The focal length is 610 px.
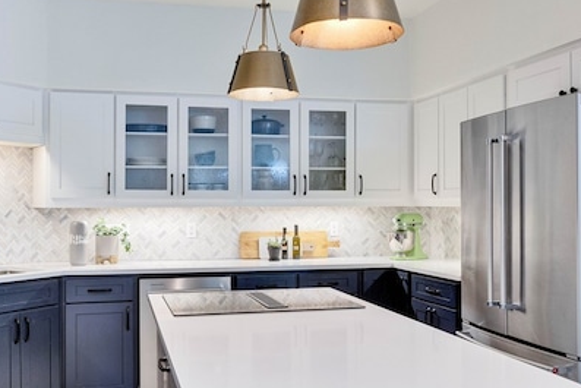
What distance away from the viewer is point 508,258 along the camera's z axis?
2925mm

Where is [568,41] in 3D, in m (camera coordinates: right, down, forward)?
(1.37, -0.75, 3.16)

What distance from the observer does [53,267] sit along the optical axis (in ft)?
13.1

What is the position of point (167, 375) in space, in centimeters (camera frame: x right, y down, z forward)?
(-41, 61, 200)

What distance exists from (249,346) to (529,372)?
762 mm

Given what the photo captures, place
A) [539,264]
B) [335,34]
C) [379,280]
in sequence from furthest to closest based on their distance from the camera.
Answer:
[379,280] > [539,264] > [335,34]

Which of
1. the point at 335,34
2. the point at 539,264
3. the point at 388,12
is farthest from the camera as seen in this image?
the point at 539,264

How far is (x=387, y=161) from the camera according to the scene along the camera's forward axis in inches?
187

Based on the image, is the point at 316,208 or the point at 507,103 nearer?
the point at 507,103

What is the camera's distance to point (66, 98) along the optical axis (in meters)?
4.10

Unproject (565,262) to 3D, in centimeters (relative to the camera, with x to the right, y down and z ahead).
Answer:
(113, 29, 260)

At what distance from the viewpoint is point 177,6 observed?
4358 millimetres

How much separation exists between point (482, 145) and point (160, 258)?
248 cm

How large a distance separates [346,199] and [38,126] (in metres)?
2.25

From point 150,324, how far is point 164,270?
0.37 m

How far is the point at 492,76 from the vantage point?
3.85m

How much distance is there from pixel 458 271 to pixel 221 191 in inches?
67.1

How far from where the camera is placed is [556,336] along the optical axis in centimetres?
262

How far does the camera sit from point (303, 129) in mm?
4572

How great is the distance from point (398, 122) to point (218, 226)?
1598 millimetres

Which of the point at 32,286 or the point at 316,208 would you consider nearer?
the point at 32,286

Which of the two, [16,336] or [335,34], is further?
[16,336]

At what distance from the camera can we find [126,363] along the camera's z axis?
3.89 metres
